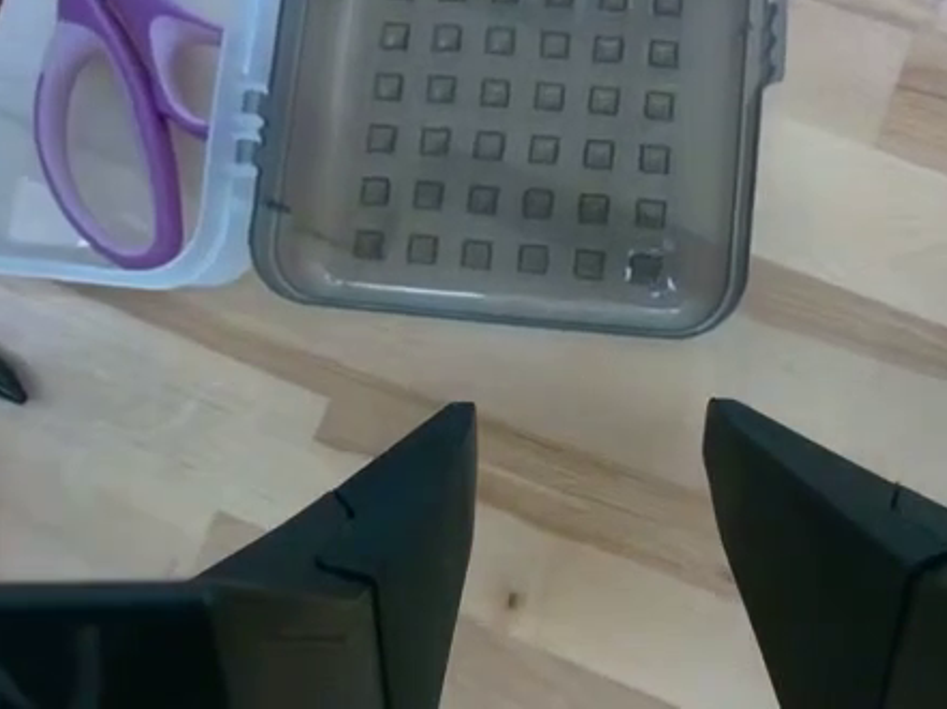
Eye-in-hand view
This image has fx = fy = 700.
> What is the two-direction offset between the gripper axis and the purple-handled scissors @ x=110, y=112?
It's 151 mm to the left and 41 mm up in the gripper's frame.
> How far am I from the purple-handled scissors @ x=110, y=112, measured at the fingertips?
Something like 210 mm.
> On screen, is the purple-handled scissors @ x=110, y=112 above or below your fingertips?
In the photo, the purple-handled scissors @ x=110, y=112 is above the fingertips.
